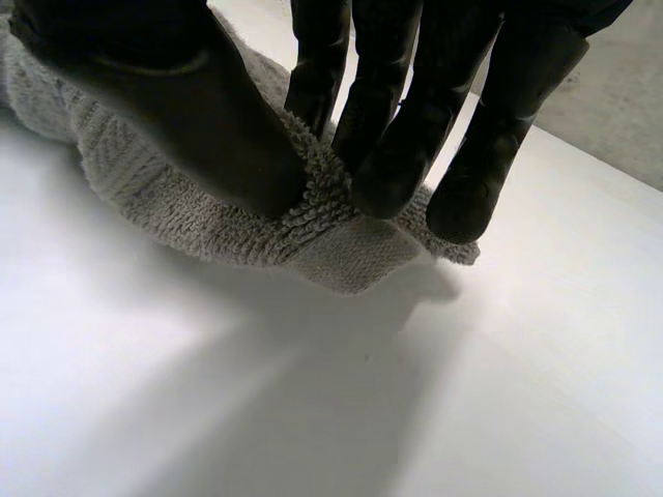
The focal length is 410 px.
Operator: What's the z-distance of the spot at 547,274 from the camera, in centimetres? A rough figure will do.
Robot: about 29 centimetres
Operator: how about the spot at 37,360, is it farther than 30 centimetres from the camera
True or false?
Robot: false
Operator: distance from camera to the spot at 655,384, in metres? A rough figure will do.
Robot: about 0.24 metres
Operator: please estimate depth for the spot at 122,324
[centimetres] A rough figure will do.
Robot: about 16 centimetres
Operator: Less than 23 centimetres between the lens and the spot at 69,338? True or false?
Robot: true
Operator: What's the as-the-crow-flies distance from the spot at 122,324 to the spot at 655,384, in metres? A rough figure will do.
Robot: about 0.29 metres
